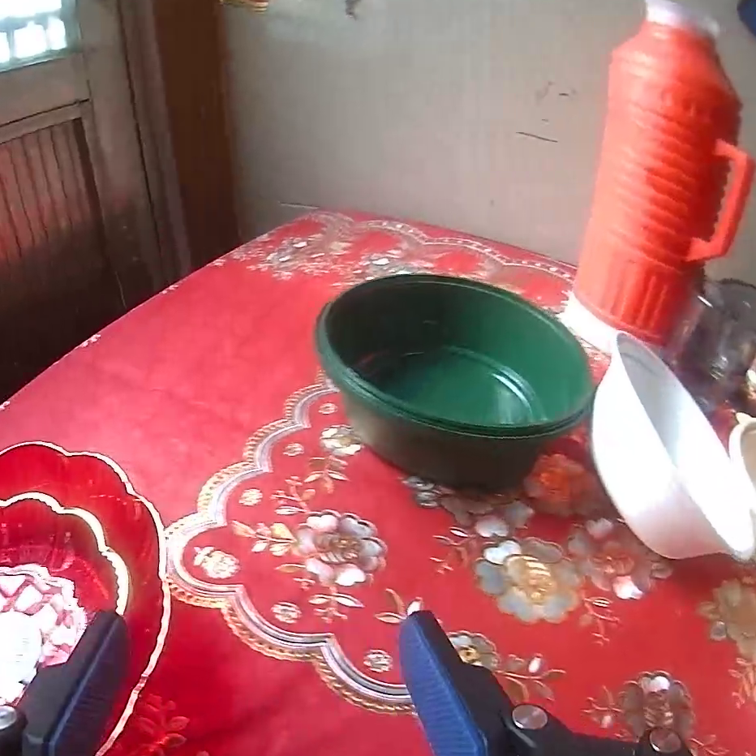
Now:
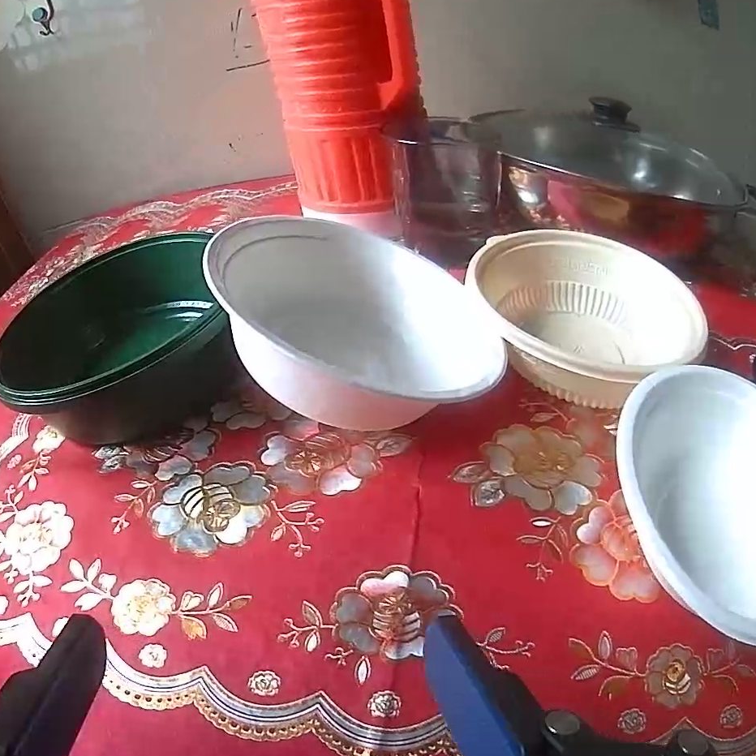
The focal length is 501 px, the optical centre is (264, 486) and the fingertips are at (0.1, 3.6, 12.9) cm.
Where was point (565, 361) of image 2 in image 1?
out of view
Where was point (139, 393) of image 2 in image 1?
[490, 449]
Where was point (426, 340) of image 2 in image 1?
[703, 491]
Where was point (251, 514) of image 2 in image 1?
[564, 597]
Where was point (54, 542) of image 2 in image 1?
[362, 561]
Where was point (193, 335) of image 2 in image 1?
[568, 423]
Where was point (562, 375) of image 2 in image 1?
out of view
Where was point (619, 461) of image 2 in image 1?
out of view
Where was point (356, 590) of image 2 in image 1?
[636, 684]
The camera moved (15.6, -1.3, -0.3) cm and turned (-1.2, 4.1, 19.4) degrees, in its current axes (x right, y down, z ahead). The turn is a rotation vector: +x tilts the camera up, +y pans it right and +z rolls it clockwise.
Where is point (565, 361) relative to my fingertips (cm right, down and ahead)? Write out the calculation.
Same point in image 1: out of view, so can't triangulate
Depth ≈ 19.1 cm
Right of the camera ≈ 13.6 cm
Down from the camera ≈ -5.6 cm
From the fingertips = (right, down, depth) − fingertips = (13.6, -5.6, 19.1) − (0.1, 3.6, 12.9) = (13.5, -9.2, 6.2) cm
Would closing now pinch that exact spot? no
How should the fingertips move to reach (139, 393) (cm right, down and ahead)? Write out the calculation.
Same point in image 1: (490, 449)
Lens distortion: too large to triangulate
Depth ≈ 24.1 cm
Right of the camera ≈ -6.2 cm
Down from the camera ≈ -4.6 cm
From the fingertips = (right, down, depth) − fingertips = (-6.2, -4.6, 24.1) − (0.1, 3.6, 12.9) = (-6.3, -8.2, 11.2) cm
Would closing now pinch that exact spot? no
